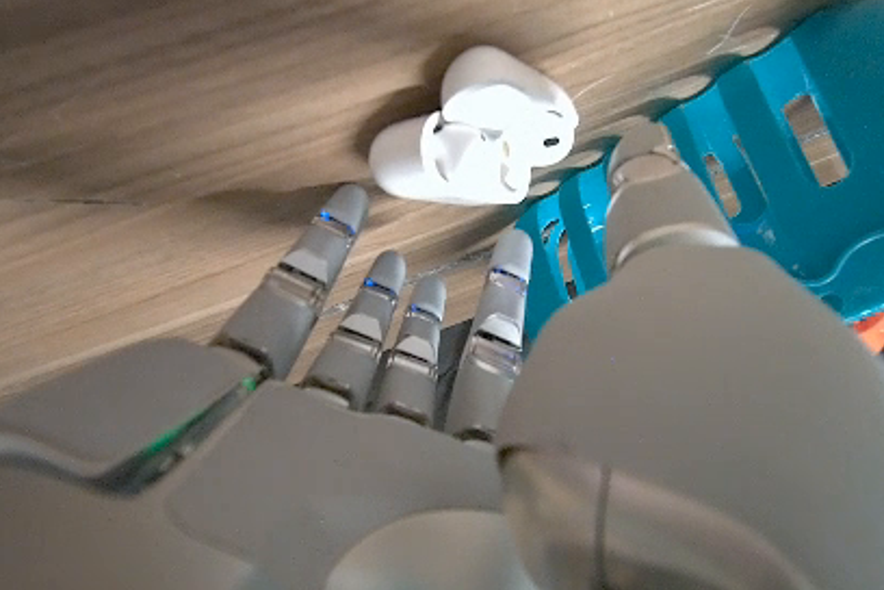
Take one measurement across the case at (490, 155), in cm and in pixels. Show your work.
Actual size: about 3.5 cm
Edge pixels: (440, 106), (528, 193)
Size in the image = sqrt((528 - 440)^2 + (193 - 106)^2) = 124 px
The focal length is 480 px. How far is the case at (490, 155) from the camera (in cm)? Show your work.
Distance from the camera = focal length * actual size / size in the image = 480 * 3.5 / 124 = 13.5 cm
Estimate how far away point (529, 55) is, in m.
0.145
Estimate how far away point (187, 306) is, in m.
0.232
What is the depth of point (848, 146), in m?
0.163
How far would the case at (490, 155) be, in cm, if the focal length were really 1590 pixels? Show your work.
Distance from the camera = focal length * actual size / size in the image = 1590 * 3.5 / 124 = 44.9 cm
